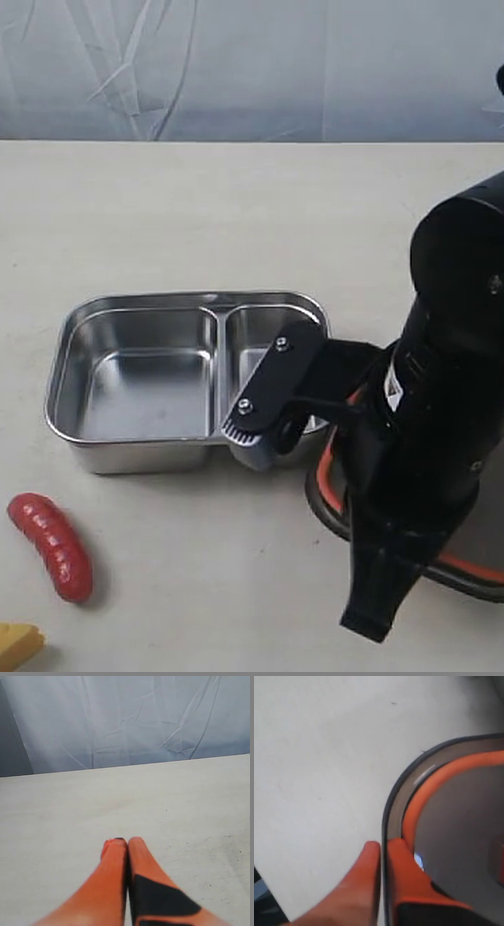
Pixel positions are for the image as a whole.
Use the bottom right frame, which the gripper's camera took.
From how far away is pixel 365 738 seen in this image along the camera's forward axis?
0.188 m

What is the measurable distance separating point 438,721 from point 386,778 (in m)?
0.055

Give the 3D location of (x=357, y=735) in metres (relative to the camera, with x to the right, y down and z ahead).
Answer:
(-0.016, -0.048, 0.188)

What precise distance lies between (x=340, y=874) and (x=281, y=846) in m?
0.054

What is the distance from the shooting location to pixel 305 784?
0.202 meters

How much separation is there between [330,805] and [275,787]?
46 millimetres

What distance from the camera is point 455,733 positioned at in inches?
7.14

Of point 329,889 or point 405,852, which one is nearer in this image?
point 405,852

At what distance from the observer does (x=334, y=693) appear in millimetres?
181

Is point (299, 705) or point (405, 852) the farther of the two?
point (299, 705)

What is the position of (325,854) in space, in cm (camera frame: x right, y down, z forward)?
(-4.5, 4.4, 21.7)

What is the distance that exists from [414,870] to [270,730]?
0.521 feet

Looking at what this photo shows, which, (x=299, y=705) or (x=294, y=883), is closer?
(x=299, y=705)

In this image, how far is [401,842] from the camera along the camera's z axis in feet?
0.363

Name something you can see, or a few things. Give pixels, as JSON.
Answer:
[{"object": "dark lid", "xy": [467, 811]}]

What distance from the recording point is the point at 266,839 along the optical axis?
0.218 meters

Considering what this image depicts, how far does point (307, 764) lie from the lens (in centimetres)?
19.7

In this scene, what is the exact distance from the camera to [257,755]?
198mm
